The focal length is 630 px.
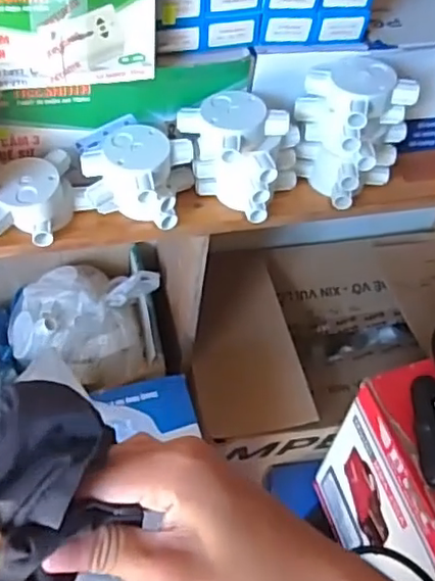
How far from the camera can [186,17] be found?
0.567 m

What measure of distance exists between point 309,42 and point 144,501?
497 mm

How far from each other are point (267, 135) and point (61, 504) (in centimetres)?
44.6

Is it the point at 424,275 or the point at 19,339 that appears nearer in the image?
the point at 19,339

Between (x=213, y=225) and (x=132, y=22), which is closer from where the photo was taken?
(x=132, y=22)

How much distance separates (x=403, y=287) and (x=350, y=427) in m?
0.327

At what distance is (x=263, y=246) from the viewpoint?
3.321 feet

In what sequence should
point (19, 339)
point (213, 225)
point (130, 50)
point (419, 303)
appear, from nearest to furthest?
point (130, 50), point (213, 225), point (19, 339), point (419, 303)

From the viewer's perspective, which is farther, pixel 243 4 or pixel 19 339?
pixel 19 339

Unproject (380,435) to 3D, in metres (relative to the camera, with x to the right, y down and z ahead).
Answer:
(0.161, 0.143, 0.645)

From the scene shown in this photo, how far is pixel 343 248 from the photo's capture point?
40.99 inches

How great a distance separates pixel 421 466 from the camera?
23.95 inches

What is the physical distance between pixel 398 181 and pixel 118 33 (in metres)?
0.383

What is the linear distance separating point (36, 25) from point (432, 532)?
55.4 centimetres

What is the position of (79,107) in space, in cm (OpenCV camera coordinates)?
(-13.6, -18.0, 59.8)

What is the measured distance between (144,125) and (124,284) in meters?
0.287

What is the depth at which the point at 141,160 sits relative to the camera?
0.590 m

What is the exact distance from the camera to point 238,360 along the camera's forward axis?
2.929ft

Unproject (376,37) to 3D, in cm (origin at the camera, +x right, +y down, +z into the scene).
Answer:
(16.8, -26.9, 65.5)

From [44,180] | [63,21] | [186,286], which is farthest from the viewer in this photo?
[186,286]

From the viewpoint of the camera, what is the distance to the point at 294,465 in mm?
875

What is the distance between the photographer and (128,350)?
870 millimetres

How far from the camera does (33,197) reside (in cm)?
58.4
